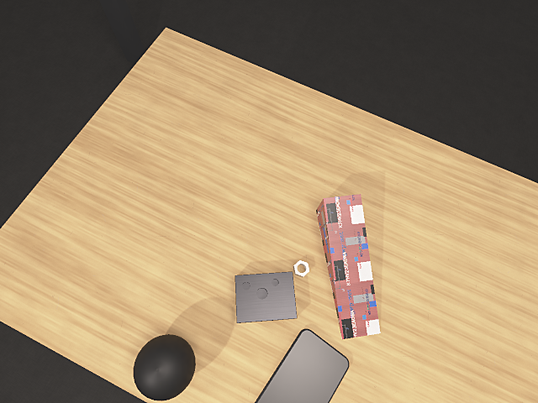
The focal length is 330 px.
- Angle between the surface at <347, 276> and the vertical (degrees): 74
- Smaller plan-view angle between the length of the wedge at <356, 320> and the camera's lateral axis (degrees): 82
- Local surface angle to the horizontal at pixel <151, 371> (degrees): 11
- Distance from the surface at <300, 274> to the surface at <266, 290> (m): 0.05
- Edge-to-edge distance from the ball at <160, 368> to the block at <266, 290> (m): 0.06
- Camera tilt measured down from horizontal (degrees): 69
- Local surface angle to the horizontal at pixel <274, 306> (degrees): 0
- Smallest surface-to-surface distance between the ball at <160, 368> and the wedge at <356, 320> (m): 0.18
